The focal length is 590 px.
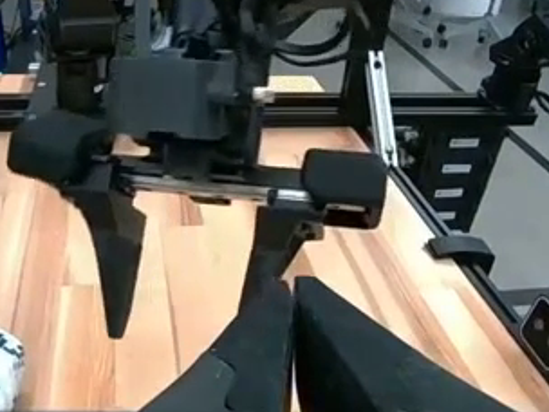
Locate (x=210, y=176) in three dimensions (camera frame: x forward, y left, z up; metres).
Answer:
(0.294, 0.033, 0.015)

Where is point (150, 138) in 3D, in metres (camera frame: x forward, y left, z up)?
(0.268, 0.058, 0.031)

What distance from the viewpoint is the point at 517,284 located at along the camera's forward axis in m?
2.013

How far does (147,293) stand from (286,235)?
246 millimetres

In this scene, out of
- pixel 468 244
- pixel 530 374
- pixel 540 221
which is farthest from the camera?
pixel 540 221

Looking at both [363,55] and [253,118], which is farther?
[363,55]

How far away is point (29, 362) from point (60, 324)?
0.136 feet

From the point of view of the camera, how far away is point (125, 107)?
24.9cm

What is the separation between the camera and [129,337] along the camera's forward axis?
0.449 m

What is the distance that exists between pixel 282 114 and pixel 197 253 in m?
0.312

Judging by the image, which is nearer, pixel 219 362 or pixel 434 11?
pixel 219 362

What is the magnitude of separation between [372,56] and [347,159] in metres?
0.518

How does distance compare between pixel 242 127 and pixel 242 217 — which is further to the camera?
pixel 242 217

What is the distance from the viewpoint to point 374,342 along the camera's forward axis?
0.255 ft

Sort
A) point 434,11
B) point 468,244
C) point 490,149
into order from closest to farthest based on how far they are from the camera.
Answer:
point 468,244
point 490,149
point 434,11

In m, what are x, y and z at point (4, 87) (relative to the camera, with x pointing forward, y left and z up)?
(0.811, 0.386, 0.169)

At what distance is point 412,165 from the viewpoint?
0.872 metres

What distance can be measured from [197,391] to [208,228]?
520 millimetres

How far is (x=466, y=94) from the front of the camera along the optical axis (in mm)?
897

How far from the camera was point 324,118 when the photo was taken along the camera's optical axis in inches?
31.85

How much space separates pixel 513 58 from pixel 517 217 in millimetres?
1696

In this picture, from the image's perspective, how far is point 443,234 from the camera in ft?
2.026

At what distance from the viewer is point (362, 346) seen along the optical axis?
0.076m
